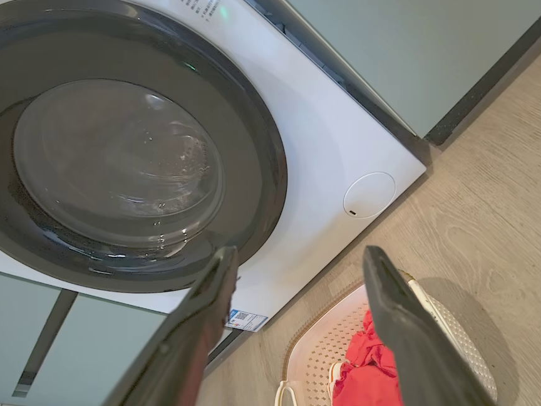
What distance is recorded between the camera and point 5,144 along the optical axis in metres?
0.44

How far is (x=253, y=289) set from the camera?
2.356 feet

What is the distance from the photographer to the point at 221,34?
1.307ft

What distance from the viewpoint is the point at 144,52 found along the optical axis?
14.79 inches

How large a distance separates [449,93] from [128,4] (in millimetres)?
502

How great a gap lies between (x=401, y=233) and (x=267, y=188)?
12.06 inches

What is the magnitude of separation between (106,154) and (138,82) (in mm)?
146

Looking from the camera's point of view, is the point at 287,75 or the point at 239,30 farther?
the point at 287,75

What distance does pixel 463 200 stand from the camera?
0.53m

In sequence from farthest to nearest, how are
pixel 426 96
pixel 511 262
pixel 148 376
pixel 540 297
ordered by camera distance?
pixel 426 96 > pixel 511 262 > pixel 540 297 > pixel 148 376

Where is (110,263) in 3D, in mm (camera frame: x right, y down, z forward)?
(-294, 111, 589)

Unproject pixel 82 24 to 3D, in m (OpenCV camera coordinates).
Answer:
(-0.207, -0.197, 0.349)

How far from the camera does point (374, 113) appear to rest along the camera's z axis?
1.698 ft

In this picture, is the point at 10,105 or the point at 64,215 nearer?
the point at 10,105

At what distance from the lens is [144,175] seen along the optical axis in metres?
0.53

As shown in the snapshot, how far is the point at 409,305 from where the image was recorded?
7.7 centimetres

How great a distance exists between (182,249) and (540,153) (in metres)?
0.64
